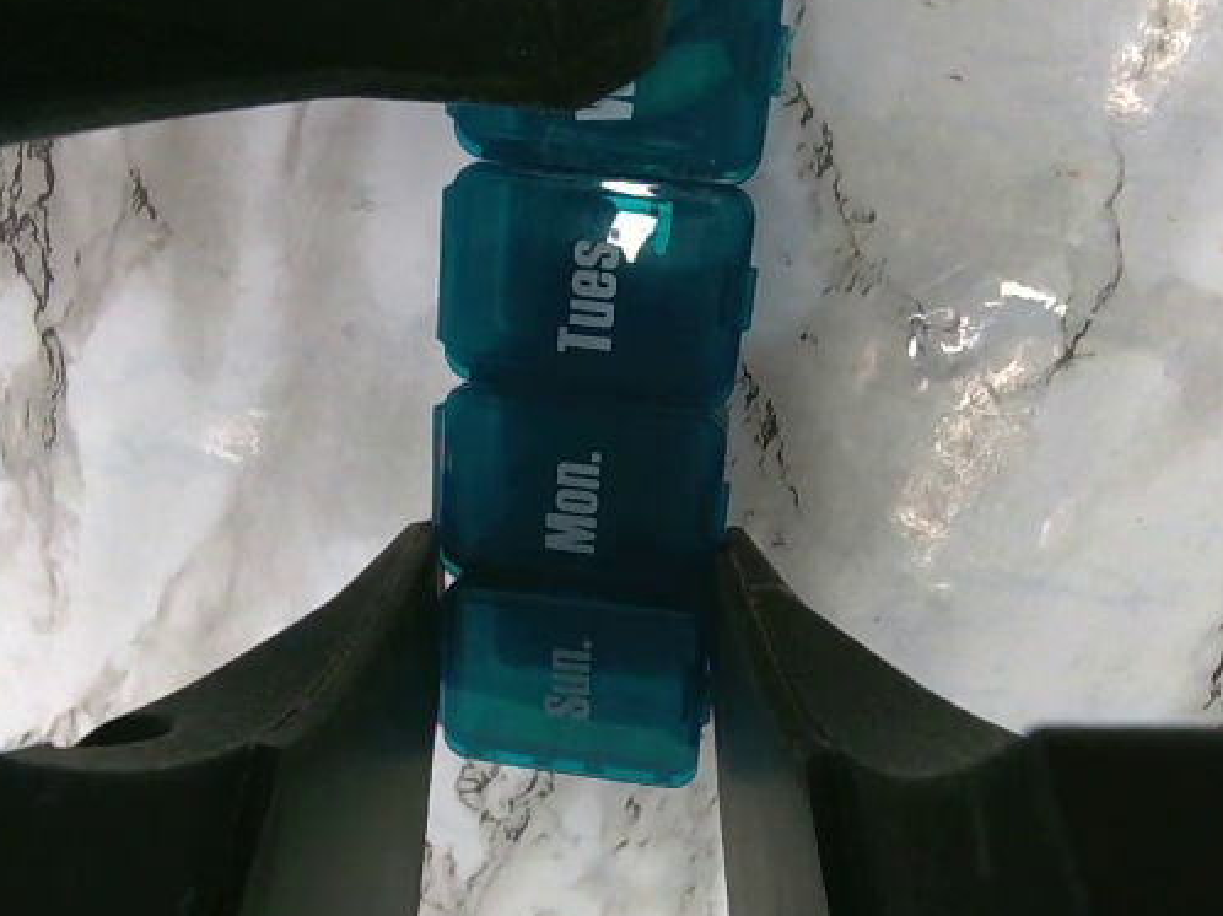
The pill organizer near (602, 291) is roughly 2.7cm across.
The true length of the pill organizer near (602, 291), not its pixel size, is 4.1cm.
